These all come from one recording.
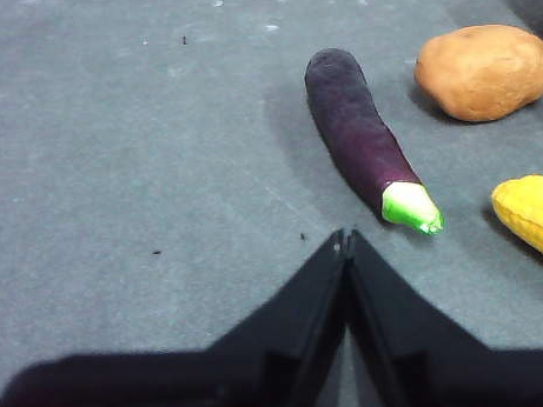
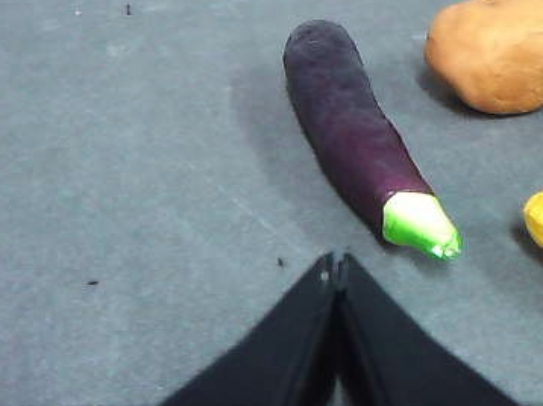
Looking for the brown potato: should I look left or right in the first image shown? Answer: right
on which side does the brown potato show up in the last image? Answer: right
